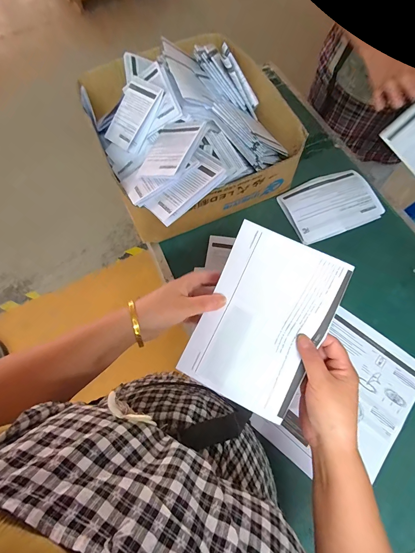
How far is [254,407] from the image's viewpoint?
0.333 meters

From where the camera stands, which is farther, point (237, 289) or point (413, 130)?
point (413, 130)

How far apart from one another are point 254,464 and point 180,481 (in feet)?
0.554

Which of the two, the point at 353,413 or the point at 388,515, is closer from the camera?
the point at 353,413

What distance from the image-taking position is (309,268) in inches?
12.70

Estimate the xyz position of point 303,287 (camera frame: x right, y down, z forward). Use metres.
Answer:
(0.112, 0.013, 0.329)

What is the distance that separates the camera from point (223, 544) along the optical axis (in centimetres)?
17.0

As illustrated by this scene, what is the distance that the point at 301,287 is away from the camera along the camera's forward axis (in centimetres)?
33.0

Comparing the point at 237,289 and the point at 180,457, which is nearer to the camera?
the point at 180,457

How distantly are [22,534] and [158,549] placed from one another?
0.070 metres

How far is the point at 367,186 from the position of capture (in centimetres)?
68.3

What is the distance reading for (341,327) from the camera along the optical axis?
0.582m

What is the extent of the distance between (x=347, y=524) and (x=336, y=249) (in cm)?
51.7

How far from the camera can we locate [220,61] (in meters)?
0.649

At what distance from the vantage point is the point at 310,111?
826 mm

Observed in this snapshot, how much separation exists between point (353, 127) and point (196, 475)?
97.2 cm

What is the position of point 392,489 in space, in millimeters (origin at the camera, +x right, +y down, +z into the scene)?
(310, 357, 469)

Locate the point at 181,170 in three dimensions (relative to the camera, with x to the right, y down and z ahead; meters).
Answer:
(-0.049, -0.200, 0.528)

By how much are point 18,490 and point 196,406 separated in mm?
198

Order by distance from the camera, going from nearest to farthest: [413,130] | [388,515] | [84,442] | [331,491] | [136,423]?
[84,442]
[136,423]
[331,491]
[388,515]
[413,130]

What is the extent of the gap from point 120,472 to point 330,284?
271 millimetres

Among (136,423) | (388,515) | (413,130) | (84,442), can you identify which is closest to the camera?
(84,442)

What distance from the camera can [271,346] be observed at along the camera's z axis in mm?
352
